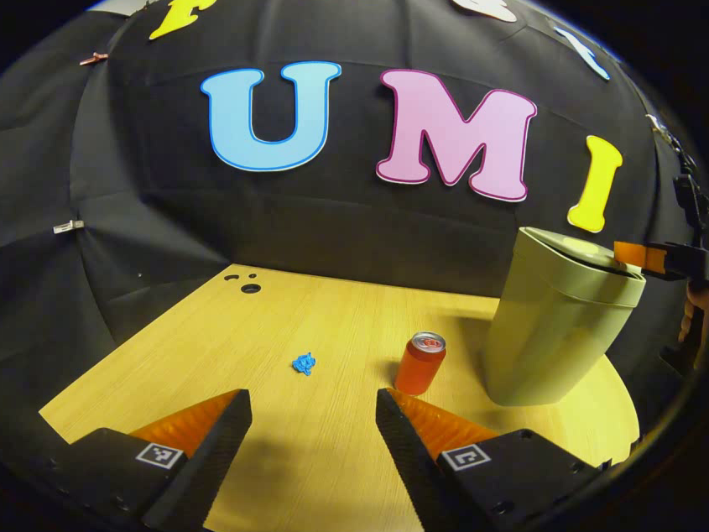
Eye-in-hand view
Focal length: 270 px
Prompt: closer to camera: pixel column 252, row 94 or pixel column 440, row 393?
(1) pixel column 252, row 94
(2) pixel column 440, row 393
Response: 2

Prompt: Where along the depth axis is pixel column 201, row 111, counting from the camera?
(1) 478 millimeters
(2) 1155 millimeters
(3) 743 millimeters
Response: 1

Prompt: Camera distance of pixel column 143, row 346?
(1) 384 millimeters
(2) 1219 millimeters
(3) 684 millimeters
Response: 1

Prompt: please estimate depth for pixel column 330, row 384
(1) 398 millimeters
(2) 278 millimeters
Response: 1

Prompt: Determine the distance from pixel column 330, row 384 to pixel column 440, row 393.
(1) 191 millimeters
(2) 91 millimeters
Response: 1

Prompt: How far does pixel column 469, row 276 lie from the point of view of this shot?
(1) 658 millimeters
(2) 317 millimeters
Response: 1

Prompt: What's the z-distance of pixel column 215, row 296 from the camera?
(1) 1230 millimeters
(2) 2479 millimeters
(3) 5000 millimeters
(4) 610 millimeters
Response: 4

